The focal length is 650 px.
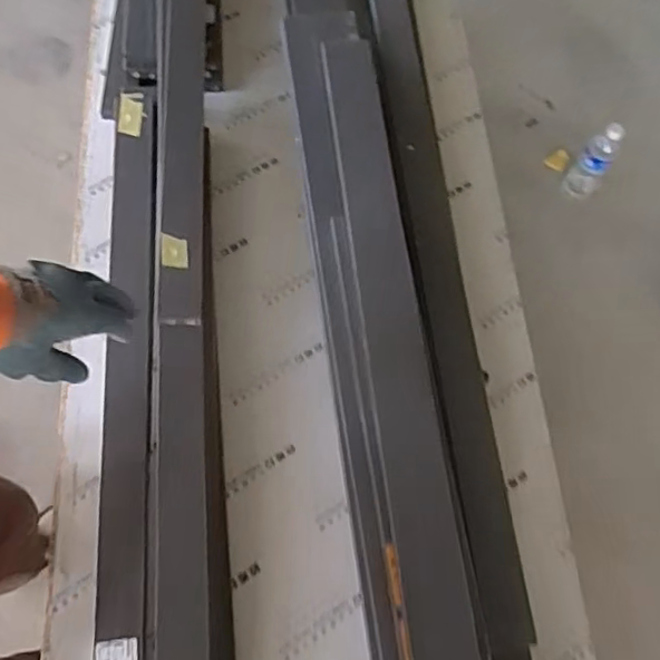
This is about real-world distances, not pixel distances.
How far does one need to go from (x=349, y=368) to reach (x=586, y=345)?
54.54 inches

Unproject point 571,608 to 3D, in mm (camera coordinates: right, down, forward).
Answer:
(274, 316, 743)

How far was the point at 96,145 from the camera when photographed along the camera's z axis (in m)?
0.935

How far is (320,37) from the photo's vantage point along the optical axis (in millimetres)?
834

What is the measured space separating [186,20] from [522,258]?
1.322 m

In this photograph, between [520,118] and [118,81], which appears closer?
[118,81]

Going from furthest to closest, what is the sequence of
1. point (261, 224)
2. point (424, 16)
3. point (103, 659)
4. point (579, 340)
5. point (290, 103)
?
point (579, 340) > point (424, 16) > point (290, 103) > point (261, 224) > point (103, 659)

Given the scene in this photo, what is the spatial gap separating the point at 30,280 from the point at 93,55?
2.155 feet

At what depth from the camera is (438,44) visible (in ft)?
3.853

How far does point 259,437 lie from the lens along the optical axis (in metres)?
0.794

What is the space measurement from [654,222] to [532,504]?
1.426 m

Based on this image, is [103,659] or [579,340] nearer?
[103,659]

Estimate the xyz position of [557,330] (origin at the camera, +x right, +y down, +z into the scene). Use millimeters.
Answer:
(672, 2, 1927)

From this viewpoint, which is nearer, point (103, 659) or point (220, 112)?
point (103, 659)

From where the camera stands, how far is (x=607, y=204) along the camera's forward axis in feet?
6.366

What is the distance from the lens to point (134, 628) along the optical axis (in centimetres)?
67.3

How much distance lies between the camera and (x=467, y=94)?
101.6cm

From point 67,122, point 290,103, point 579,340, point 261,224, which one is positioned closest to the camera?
point 261,224

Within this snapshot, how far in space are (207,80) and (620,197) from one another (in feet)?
4.599

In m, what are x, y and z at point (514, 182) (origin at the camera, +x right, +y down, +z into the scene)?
(0.484, -0.388, 1.714)

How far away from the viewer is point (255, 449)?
79.0cm

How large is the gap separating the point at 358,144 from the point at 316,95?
9.0 centimetres

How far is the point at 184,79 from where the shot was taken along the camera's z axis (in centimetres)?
100.9
